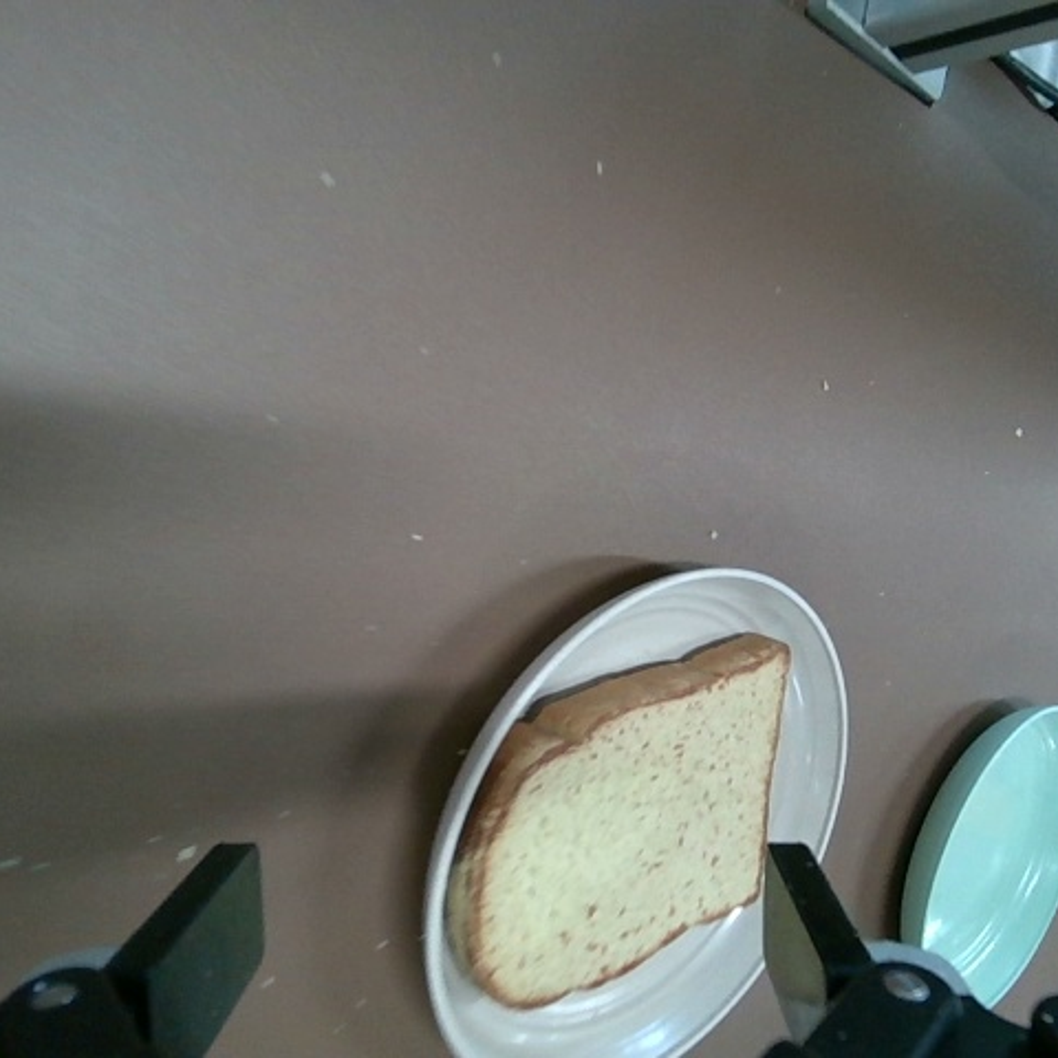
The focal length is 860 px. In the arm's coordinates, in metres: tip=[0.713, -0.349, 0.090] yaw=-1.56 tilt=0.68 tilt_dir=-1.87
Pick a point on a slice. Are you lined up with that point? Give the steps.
Slice: pixel (618, 825)
Going straight down, the gripper lands at: (320, 688)
Gap right in the picture ≈ 0.085 m
Gap up in the picture ≈ -0.067 m
Picture right, in the arm's axes = (cos(yaw), sin(yaw)) = (cos(-1.56), sin(-1.56)) = (0.011, -1.000)
Picture up, in the arm's axes = (-sin(yaw), cos(yaw)) = (1.000, 0.011)
Move = gap right * picture right + gap up * picture up = 0.085 * (0.011, -1.000) + (-0.067) * (1.000, 0.011) = (-0.066, -0.086) m
New position = tip + move = (0.713, -0.349) + (-0.066, -0.086) = (0.647, -0.435) m
Distance to move = sqrt((-0.066)^2 + (-0.086)^2) = 0.108 m
Lined up (within 0.02 m)? 0.108 >= 0.02, so no
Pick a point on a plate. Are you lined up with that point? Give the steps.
Plate: pixel (657, 1008)
Going straight down, the gripper lands at: (320, 688)
Gap right in the picture ≈ 0.110 m
Gap up in the picture ≈ -0.163 m
Picture right, in the arm's axes = (cos(yaw), sin(yaw)) = (cos(-1.56), sin(-1.56)) = (0.011, -1.000)
Picture up, in the arm's axes = (-sin(yaw), cos(yaw)) = (1.000, 0.011)
Move = gap right * picture right + gap up * picture up = 0.110 * (0.011, -1.000) + (-0.163) * (1.000, 0.011) = (-0.162, -0.112) m
New position = tip + move = (0.713, -0.349) + (-0.162, -0.112) = (0.551, -0.461) m
Distance to move = sqrt((-0.162)^2 + (-0.112)^2) = 0.197 m
Lined up (within 0.02 m)? 0.197 >= 0.02, so no
